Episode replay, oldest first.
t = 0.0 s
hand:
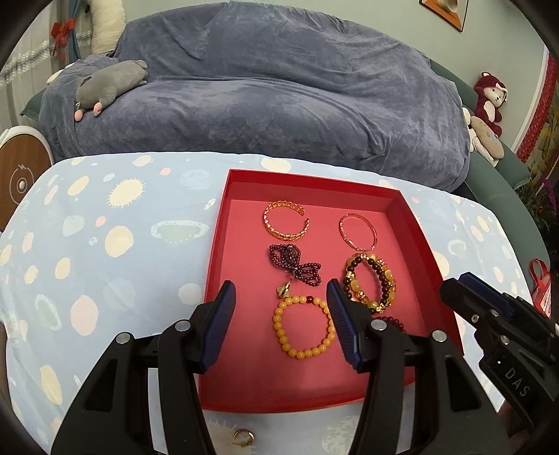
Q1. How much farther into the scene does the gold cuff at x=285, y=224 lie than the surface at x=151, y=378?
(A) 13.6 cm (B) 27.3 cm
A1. (A)

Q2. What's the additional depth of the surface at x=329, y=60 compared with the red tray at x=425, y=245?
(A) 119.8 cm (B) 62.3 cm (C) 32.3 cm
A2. (B)

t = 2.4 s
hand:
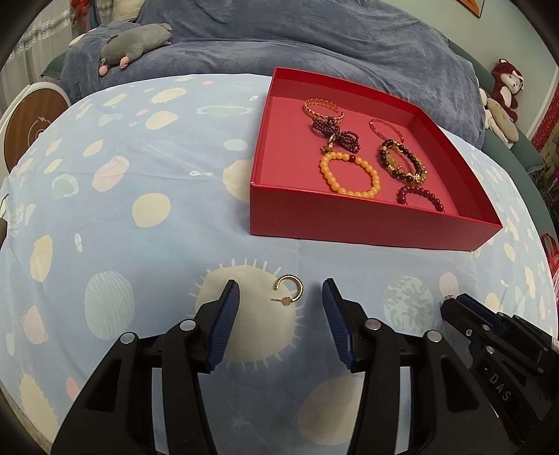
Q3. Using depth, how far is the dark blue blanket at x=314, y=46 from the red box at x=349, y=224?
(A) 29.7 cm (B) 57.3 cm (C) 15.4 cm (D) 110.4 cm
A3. (D)

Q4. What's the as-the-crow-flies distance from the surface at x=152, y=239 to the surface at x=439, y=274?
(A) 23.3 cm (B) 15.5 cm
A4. (A)

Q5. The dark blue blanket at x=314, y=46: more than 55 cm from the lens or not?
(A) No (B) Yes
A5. (B)

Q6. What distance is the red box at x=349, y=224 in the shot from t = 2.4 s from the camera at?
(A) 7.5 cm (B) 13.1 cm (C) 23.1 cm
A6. (B)

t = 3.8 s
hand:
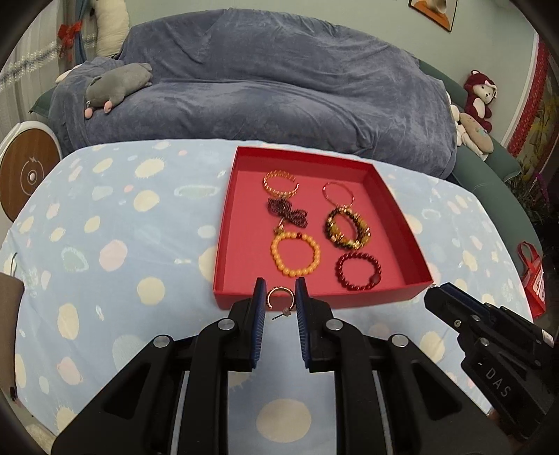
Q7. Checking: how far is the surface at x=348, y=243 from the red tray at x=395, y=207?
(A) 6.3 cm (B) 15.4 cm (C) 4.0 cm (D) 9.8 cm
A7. (D)

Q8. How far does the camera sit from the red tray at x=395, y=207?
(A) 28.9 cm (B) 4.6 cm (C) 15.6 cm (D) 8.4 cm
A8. (A)

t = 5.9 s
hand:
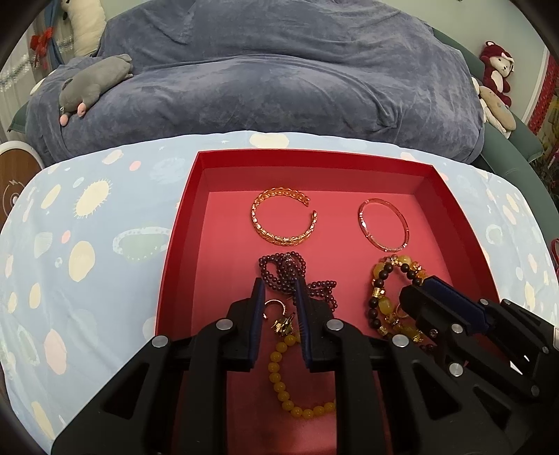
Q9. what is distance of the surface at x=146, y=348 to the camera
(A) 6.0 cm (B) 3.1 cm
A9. (A)

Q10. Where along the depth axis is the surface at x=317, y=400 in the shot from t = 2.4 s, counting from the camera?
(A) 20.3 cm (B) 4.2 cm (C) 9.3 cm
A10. (C)

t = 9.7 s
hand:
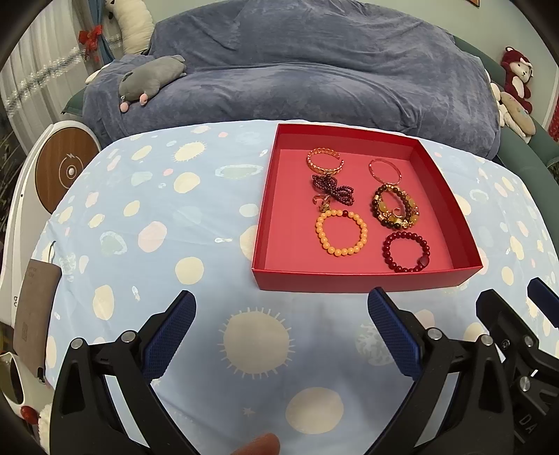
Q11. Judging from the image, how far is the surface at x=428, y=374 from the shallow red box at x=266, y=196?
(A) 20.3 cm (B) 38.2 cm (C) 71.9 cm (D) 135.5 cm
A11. (A)

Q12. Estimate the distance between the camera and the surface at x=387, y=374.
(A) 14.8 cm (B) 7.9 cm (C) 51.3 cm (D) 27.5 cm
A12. (A)

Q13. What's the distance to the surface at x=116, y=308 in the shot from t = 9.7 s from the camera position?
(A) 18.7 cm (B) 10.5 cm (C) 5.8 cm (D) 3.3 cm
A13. (A)

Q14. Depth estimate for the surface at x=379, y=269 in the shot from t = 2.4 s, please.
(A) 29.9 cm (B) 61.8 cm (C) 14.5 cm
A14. (C)

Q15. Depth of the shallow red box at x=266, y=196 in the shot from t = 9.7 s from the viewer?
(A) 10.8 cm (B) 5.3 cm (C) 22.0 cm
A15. (C)

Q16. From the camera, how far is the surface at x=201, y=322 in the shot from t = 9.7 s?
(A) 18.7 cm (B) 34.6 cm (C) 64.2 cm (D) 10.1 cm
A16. (A)

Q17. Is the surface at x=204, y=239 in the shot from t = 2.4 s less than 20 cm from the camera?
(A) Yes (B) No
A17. (A)

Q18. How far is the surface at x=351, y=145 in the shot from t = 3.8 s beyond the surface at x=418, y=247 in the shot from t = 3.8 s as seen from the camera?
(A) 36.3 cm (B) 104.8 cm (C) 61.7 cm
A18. (C)

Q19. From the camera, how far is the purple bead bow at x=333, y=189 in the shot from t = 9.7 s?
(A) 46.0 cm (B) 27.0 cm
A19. (B)

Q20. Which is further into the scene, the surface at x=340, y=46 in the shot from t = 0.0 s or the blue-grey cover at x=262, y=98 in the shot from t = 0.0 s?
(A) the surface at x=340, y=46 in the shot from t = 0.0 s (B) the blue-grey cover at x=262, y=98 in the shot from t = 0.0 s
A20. (A)

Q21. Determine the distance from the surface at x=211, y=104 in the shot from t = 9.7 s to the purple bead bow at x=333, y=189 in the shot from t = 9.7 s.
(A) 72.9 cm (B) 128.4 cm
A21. (A)

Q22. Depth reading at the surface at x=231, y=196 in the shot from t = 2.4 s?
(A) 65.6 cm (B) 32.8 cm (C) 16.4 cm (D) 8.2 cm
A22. (C)

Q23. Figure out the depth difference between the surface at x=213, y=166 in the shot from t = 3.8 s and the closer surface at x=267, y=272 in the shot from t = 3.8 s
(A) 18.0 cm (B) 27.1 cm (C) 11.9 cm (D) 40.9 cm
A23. (C)

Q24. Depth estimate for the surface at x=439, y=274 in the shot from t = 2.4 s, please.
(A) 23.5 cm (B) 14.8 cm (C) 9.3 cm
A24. (B)

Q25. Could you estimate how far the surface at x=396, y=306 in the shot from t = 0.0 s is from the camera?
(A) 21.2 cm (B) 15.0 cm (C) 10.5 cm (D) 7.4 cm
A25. (A)

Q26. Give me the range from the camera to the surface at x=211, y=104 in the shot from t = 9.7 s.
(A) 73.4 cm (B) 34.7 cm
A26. (A)

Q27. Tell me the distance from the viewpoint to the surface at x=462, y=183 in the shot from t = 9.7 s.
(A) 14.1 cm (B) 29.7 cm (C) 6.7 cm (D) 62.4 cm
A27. (B)

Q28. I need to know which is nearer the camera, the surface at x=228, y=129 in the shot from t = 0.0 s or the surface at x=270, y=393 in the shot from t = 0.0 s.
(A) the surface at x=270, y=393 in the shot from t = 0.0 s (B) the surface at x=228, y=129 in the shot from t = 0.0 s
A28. (A)

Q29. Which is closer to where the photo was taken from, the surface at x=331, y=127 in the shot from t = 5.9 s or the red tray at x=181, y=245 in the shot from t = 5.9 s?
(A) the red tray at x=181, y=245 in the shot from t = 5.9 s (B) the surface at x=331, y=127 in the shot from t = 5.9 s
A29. (A)

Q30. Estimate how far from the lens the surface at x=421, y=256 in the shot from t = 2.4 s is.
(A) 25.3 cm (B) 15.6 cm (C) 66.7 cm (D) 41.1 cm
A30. (B)

